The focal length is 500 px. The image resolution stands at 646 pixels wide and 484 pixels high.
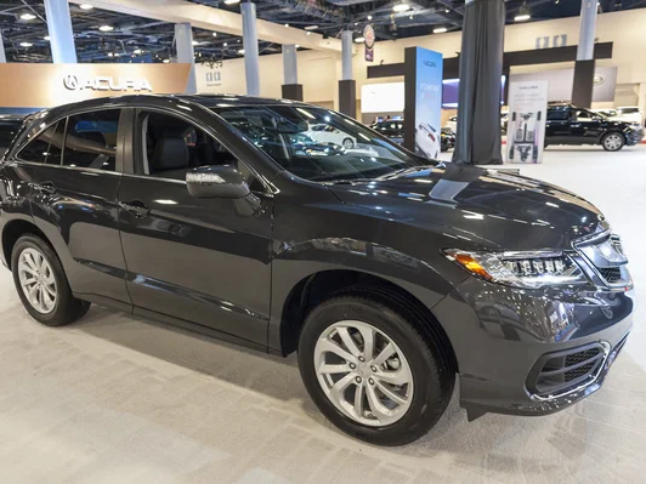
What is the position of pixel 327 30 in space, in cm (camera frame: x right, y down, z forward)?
(22, -1103, 2608)

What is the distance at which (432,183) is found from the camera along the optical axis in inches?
93.8

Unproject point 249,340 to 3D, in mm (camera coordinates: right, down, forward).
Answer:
(-356, 477, 2425)

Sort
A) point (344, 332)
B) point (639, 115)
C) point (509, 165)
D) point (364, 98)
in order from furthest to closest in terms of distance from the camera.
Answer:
point (364, 98), point (639, 115), point (509, 165), point (344, 332)

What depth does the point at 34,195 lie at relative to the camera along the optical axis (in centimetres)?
317

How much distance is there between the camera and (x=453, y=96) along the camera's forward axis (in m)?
27.6

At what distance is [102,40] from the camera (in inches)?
1050

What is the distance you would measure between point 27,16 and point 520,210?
23.8 meters

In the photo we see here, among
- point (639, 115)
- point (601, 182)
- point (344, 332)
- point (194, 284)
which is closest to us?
point (344, 332)

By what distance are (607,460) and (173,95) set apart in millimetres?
2744

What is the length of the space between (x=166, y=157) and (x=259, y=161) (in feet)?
2.24

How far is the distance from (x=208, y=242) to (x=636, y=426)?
84.3 inches

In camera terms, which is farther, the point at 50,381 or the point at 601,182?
the point at 601,182

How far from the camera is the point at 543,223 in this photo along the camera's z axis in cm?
197

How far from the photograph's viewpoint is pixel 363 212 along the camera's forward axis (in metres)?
2.02

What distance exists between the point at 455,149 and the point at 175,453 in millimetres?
10704

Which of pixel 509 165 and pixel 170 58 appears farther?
pixel 170 58

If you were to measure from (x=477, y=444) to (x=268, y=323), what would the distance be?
106cm

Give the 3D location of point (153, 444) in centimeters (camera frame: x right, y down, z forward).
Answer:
(-75, 89, 220)

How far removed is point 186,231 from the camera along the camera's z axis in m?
2.47

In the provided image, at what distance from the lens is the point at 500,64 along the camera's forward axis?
35.0 feet

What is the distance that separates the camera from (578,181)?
9534 mm

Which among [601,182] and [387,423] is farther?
[601,182]
